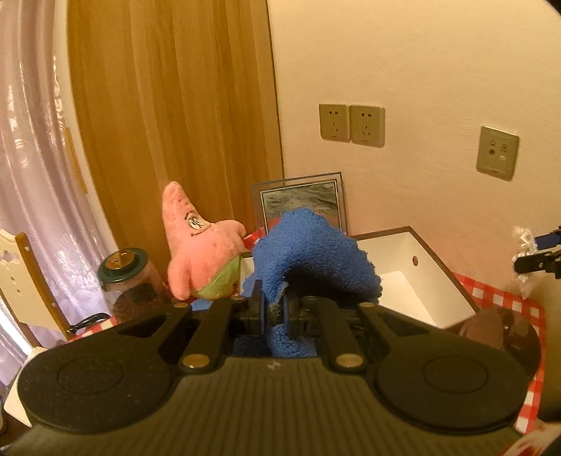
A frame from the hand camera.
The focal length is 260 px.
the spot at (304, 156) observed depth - 0.697 meters
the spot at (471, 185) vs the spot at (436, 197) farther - the spot at (436, 197)
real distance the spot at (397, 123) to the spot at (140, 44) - 0.543 meters
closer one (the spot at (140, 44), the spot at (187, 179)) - the spot at (140, 44)
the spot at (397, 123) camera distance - 0.478 meters
